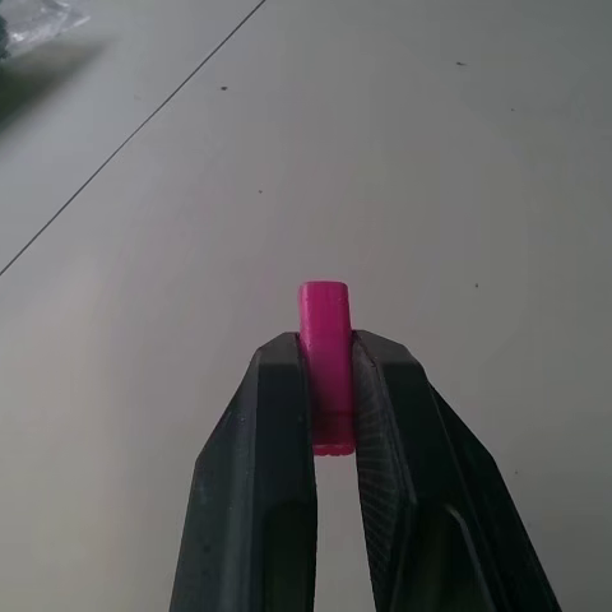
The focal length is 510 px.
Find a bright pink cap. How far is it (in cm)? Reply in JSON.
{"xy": [323, 300], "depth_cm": 9.7}
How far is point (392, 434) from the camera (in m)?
0.066
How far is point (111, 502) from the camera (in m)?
0.139
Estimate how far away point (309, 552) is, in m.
0.061
